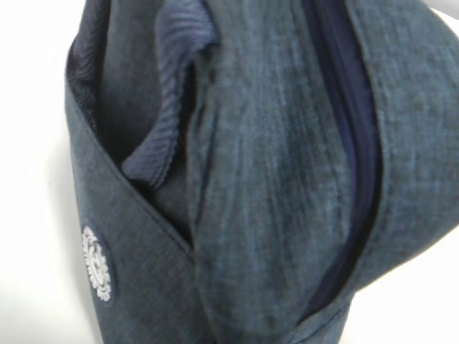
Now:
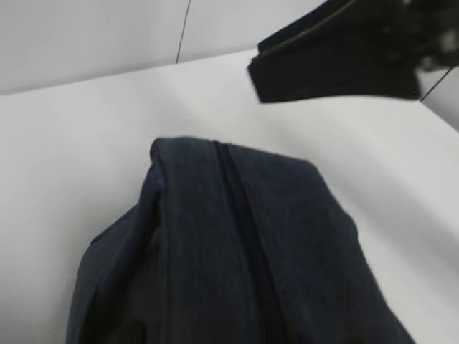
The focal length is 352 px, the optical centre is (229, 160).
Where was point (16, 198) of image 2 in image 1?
out of view
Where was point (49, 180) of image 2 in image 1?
out of view
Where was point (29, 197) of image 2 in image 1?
out of view
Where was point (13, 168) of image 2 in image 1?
out of view
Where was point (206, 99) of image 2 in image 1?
out of view
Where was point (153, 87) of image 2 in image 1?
out of view
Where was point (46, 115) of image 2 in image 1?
out of view
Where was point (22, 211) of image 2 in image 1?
out of view
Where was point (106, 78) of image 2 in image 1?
out of view
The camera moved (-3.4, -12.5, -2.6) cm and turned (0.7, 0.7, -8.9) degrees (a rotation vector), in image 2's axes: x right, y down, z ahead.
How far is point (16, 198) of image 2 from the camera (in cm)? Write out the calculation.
Same point in image 1: out of view, so can't triangulate
Estimated depth ~ 32.4 cm
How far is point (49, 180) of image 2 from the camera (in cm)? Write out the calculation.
Same point in image 1: out of view, so can't triangulate
Estimated depth ~ 34.3 cm
